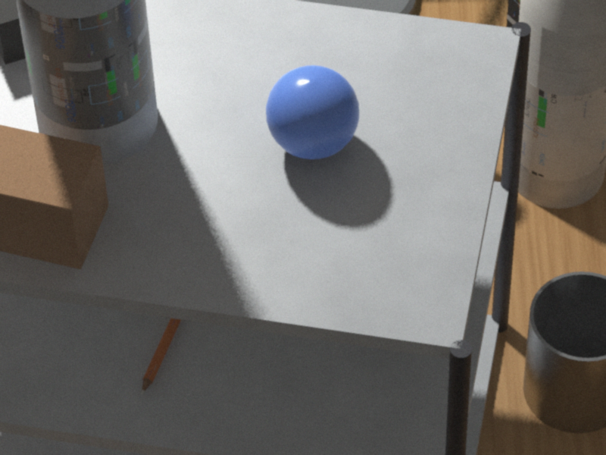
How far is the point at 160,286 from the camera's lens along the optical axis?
1649 mm

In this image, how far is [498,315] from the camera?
206.6cm

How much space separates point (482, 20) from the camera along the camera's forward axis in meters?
2.312

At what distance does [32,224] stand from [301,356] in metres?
0.291

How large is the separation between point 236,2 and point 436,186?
0.761 ft

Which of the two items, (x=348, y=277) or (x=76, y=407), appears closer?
(x=348, y=277)

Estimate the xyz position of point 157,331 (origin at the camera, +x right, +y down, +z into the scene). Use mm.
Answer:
(-113, 80, 1852)

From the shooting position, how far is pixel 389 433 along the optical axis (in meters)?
1.790

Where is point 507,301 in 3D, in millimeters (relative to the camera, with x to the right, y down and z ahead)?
(175, 63, 2052)

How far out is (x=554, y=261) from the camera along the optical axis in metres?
2.132

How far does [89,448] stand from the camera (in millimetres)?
2005

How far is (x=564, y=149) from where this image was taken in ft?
6.898

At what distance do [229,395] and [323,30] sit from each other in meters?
0.285

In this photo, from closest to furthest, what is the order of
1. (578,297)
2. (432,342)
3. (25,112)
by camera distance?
(432,342) < (25,112) < (578,297)

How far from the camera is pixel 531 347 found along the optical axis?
1.977 metres

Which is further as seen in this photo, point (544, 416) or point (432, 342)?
point (544, 416)

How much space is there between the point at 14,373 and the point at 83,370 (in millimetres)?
53
